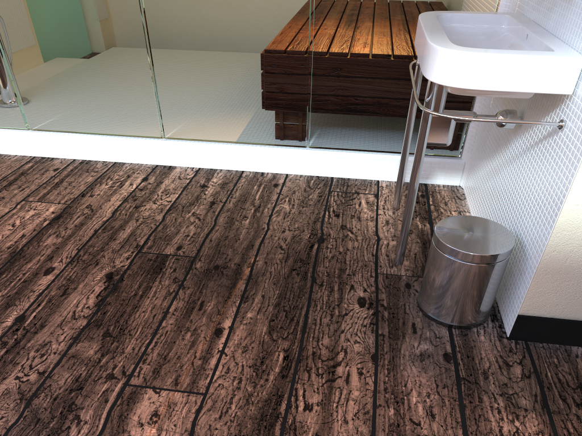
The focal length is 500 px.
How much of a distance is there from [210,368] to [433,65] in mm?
974

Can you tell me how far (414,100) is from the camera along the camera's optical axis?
5.78 feet

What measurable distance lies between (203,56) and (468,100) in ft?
3.68

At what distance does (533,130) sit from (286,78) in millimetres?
1074

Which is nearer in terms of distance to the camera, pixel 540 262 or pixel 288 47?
pixel 540 262

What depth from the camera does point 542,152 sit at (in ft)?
4.40

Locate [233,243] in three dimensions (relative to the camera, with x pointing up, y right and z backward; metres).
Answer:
(-0.02, -0.21, -1.87)

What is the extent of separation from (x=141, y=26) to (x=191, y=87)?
31cm

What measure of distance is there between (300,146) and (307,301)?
95 centimetres

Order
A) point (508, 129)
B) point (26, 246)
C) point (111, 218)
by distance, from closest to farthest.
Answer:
1. point (508, 129)
2. point (26, 246)
3. point (111, 218)

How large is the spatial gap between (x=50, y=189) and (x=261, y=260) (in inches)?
43.1

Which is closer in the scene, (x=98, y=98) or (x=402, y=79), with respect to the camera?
(x=402, y=79)

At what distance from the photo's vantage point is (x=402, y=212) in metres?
2.08

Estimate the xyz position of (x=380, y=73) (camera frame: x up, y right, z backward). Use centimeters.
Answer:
(68, 37, -207)

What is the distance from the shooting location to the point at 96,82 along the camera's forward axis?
7.46ft

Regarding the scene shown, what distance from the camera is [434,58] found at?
1.23 m

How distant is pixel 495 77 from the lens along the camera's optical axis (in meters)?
1.18

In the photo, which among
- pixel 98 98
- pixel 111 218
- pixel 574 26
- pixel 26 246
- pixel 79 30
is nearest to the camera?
pixel 574 26

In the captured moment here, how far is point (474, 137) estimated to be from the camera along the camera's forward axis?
2130 mm

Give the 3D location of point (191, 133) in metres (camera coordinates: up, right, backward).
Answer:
(0.49, -0.47, -2.36)

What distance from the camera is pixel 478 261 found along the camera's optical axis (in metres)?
1.33

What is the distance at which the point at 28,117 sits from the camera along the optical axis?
2.43 m

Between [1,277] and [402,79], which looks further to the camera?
[402,79]
